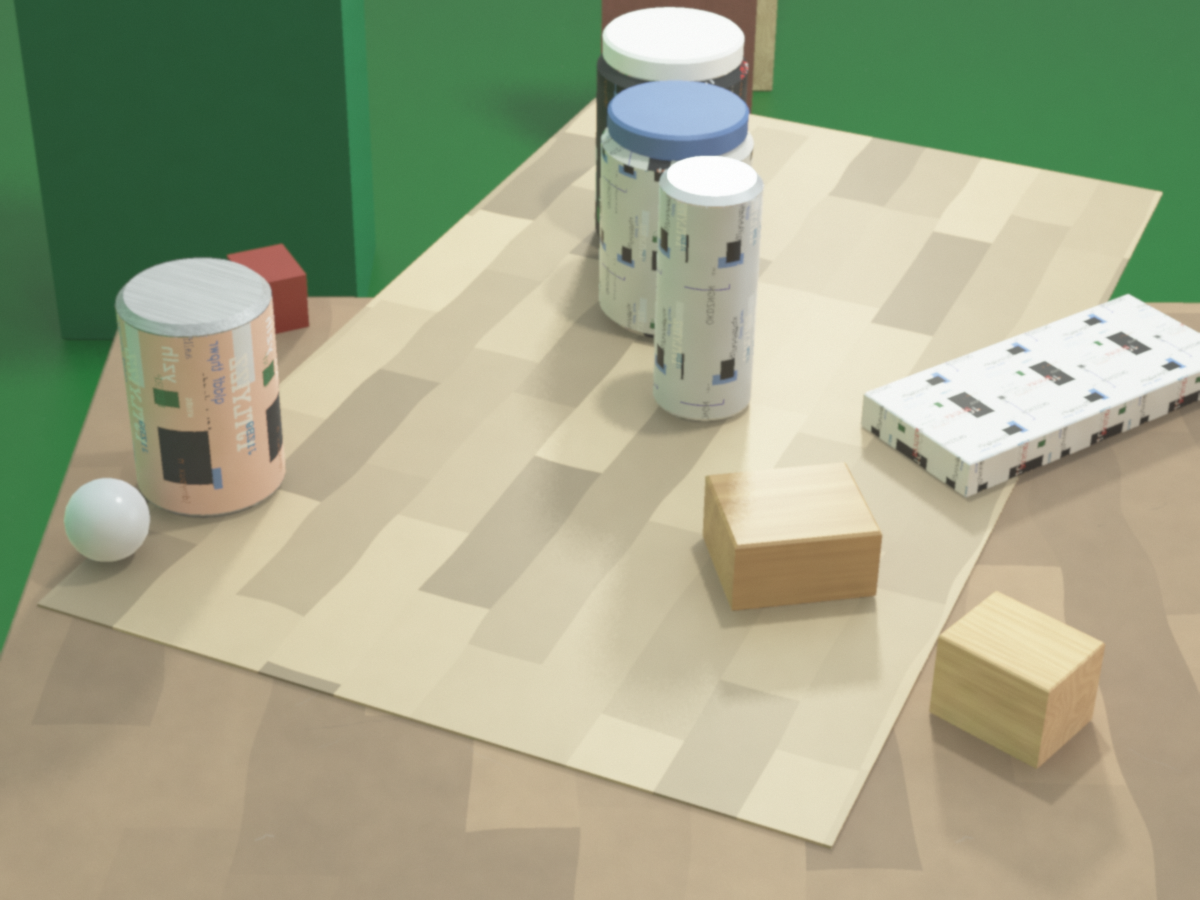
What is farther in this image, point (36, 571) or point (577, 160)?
point (577, 160)

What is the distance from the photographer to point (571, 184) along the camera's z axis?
138.8 centimetres

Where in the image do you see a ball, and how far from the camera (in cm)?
(106, 520), 101.0 cm

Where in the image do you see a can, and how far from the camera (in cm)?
[706,288], 109.9 cm

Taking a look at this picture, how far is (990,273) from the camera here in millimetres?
1293

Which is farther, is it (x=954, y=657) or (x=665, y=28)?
(x=665, y=28)

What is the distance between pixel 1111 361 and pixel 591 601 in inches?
13.42

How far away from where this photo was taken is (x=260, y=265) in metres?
1.222

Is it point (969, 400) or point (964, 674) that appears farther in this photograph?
point (969, 400)

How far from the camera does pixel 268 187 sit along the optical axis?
271.4 cm

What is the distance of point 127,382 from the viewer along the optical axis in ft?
3.422

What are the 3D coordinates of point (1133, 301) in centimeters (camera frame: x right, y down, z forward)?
(30.3, -8.4, 122.2)

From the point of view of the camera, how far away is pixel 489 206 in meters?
1.360

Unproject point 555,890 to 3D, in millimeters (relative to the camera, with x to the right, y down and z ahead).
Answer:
(-18, 175, 856)

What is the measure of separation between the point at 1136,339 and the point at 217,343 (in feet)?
1.660

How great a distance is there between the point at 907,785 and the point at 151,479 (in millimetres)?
402

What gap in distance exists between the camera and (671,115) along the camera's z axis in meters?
1.173

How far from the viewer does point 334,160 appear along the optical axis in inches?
106.10

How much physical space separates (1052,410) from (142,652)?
18.88 inches
